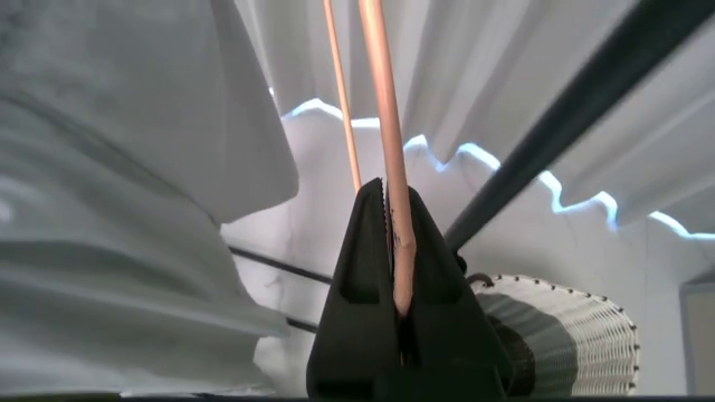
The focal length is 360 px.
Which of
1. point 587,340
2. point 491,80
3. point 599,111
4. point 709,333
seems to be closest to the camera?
point 599,111

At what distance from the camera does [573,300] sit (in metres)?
0.696

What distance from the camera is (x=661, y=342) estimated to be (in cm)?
109.0

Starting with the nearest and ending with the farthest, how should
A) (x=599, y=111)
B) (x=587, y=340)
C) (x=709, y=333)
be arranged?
1. (x=599, y=111)
2. (x=587, y=340)
3. (x=709, y=333)

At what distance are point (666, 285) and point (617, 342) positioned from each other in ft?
2.359

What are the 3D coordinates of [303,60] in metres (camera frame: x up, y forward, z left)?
(0.445, 1.135, 0.162)

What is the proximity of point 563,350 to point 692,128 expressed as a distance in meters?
0.581

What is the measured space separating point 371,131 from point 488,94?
486 mm

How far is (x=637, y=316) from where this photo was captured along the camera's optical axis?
1116 mm

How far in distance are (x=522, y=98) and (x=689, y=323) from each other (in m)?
0.912

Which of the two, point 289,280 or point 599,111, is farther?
point 289,280

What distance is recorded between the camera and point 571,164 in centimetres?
113.4

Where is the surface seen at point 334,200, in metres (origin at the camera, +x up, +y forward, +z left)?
(0.005, 1.208, 0.067)

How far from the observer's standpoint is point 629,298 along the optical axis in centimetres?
113.8

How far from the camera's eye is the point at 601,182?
1101 mm

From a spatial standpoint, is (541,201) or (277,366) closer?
(277,366)

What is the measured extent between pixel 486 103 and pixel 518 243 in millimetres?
493

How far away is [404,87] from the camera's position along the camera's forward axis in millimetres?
999

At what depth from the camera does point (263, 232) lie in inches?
45.34

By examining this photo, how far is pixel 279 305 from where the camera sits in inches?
41.92

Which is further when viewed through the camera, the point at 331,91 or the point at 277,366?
the point at 331,91

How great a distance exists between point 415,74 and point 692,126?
25.21 inches

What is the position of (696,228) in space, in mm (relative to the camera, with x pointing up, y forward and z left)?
(-89, 1196, -1151)
